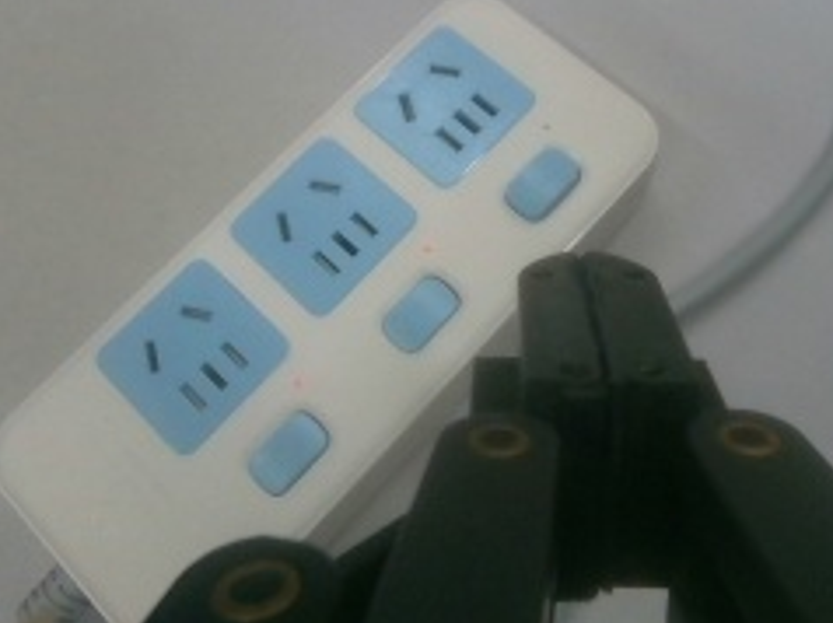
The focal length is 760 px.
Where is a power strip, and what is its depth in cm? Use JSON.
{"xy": [229, 414], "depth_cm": 16.8}
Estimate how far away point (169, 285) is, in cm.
17.8
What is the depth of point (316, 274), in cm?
17.7
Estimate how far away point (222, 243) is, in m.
0.181
